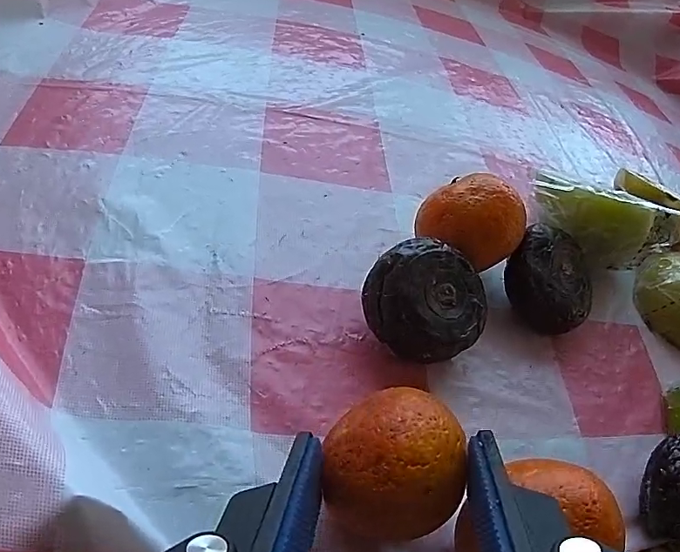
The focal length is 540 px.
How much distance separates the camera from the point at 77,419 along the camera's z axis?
0.13 meters

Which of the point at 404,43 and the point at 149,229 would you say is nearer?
the point at 149,229

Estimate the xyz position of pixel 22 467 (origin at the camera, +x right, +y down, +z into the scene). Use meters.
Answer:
(-0.068, 0.038, 0.094)

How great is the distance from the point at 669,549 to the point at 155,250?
0.675 ft

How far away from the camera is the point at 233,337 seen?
0.16 meters

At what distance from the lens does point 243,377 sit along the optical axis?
0.15 metres

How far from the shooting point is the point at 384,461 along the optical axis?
110 mm

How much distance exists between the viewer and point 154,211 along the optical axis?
7.32 inches

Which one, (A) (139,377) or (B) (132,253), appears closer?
(A) (139,377)

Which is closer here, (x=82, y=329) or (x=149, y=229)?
(x=82, y=329)

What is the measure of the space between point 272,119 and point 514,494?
20.0cm

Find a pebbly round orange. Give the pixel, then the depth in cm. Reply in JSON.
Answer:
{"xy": [394, 463], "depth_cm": 11.0}

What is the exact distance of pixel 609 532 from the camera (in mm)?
107

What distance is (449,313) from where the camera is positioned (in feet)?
0.54

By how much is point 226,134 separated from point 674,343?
22.7 centimetres

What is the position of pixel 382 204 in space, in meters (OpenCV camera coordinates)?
(0.017, -0.030, 0.222)

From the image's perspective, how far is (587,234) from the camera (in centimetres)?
20.2

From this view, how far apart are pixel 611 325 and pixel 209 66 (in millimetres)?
233
